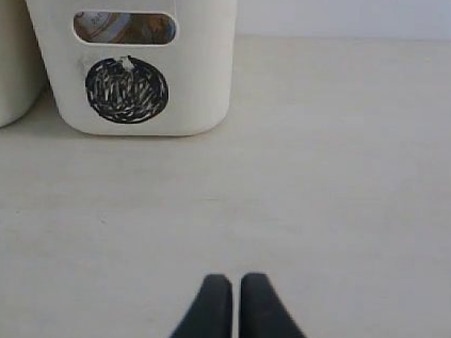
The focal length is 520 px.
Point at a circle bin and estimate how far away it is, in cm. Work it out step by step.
Position in the image: (186, 74)
Opposite edges: (37, 36), (234, 36)
Span in the image = 234 − 37 = 197 px
True span ≈ 15.6 cm
Depth = focal length × true span / span in the image = 520 × 15.6 / 197 = 41.2 cm
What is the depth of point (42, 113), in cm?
50.3
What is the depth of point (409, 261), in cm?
35.6
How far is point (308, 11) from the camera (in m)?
0.643
